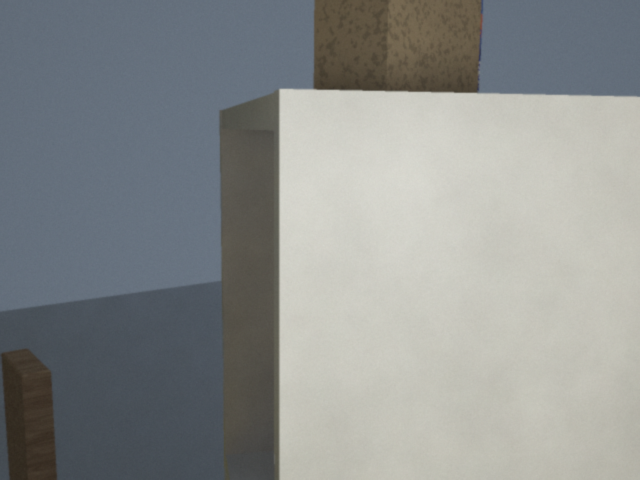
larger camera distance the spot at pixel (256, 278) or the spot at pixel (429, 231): the spot at pixel (256, 278)
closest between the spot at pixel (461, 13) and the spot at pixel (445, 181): the spot at pixel (445, 181)
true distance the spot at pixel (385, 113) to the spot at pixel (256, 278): 13.8 inches
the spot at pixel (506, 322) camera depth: 11.8 inches
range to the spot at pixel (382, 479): 11.8 inches
